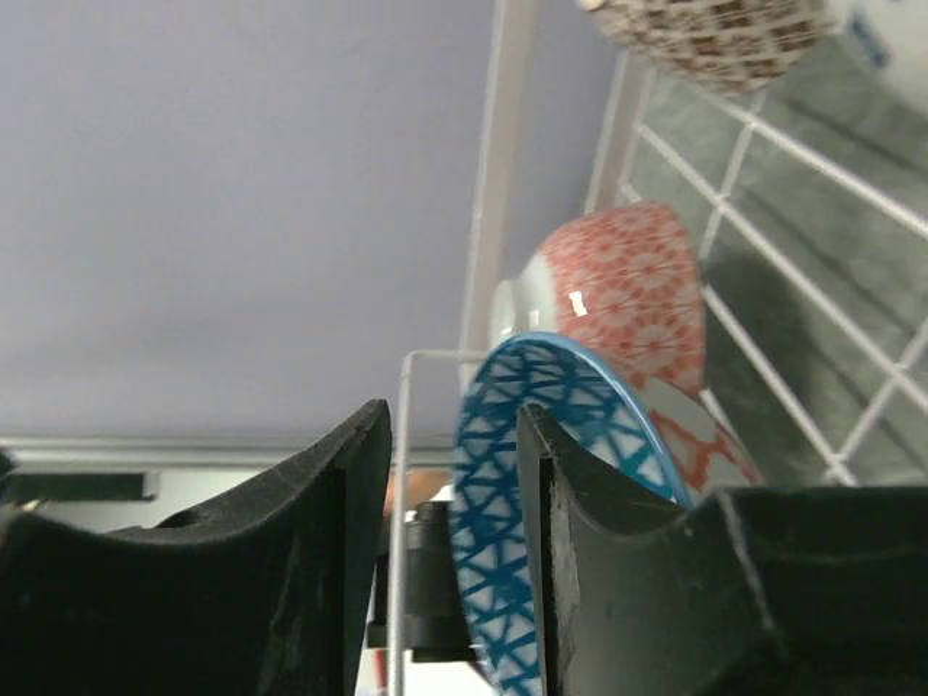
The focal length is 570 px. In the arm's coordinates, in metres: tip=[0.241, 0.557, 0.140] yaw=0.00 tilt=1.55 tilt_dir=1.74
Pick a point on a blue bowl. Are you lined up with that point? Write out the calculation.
Blue bowl: pixel (500, 637)
Going straight down, the gripper lands at: (895, 429)
Error right in the image ≈ -0.041 m
Error up in the image ≈ -0.052 m
Image right, in the arm's axes = (cos(yaw), sin(yaw)) = (cos(0.00), sin(0.00)) = (1.000, 0.000)
Image up, in the arm's axes = (-sin(yaw), cos(yaw)) = (0.000, 1.000)
Move = error right × image right + error up × image up = -0.041 × (1.000, 0.000) + (-0.052) × (0.000, 1.000) = (-0.041, -0.052) m
Goal = tip + move = (0.241, 0.557) + (-0.041, -0.052) = (0.200, 0.505) m
Length of the move = √((-0.041)² + (-0.052)²) = 0.066 m
Lined up (within 0.02 m)? 0.066 ≥ 0.02, so no
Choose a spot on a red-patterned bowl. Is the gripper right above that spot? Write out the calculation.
Red-patterned bowl: pixel (611, 283)
Going straight down, the gripper lands at: (895, 429)
Error right in the image ≈ -0.014 m
Error up in the image ≈ 0.054 m
Image right, in the arm's axes = (cos(yaw), sin(yaw)) = (cos(0.00), sin(0.00)) = (1.000, 0.000)
Image up, in the arm's axes = (-sin(yaw), cos(yaw)) = (0.000, 1.000)
Move = error right × image right + error up × image up = -0.014 × (1.000, 0.000) + 0.054 × (0.000, 1.000) = (-0.014, 0.054) m
Goal = tip + move = (0.241, 0.557) + (-0.014, 0.054) = (0.227, 0.611) m
Length of the move = √((-0.014)² + 0.054²) = 0.056 m
Lined up (within 0.02 m)? 0.056 ≥ 0.02, so no
